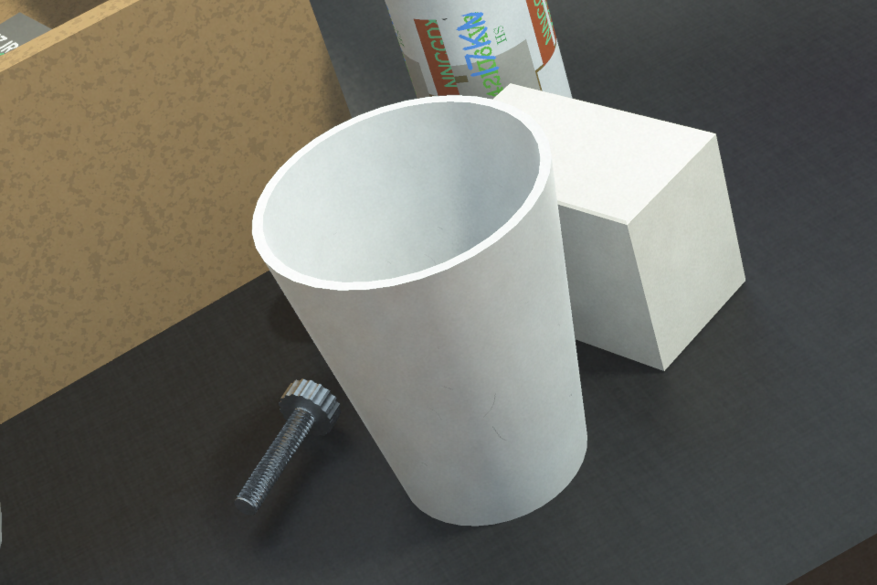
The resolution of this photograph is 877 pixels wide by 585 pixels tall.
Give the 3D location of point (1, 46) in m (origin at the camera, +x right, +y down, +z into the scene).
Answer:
(-0.202, -0.114, 0.792)

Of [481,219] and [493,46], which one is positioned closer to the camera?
[481,219]

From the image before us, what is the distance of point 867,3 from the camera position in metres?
0.664

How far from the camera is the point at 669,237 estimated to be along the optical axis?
0.519 meters

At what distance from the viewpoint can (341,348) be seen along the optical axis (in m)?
0.462

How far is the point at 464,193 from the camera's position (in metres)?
0.509

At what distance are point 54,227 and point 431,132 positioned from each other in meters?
0.155

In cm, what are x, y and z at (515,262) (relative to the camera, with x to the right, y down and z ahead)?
(2.0, -0.8, 44.6)

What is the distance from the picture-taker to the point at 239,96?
23.48 inches

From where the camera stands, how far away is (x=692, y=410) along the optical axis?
0.522 meters

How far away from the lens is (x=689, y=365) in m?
0.537

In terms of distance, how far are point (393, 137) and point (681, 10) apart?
23.4cm

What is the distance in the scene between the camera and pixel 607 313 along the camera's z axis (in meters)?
0.538

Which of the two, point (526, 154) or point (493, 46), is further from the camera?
point (493, 46)

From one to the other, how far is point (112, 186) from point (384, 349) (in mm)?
174

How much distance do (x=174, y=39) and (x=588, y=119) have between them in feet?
0.466

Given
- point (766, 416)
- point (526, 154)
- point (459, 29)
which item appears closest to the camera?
point (526, 154)
